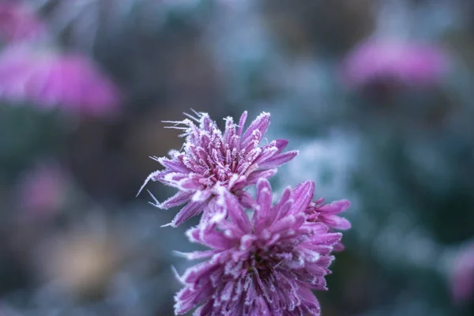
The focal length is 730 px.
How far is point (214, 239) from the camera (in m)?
0.208
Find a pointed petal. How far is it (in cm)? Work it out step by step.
Pixel: (278, 159)
Endpoints: (258, 166), (298, 152)
Size in the image = sqrt((298 - 258)^2 + (166 - 152)^2) = 42 px
Real size ≈ 1.3 cm
Distance = focal length * real size / size in the image = 730 * 1.3 / 42 = 22.6 cm
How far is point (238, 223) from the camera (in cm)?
21.0
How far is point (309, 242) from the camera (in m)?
0.213
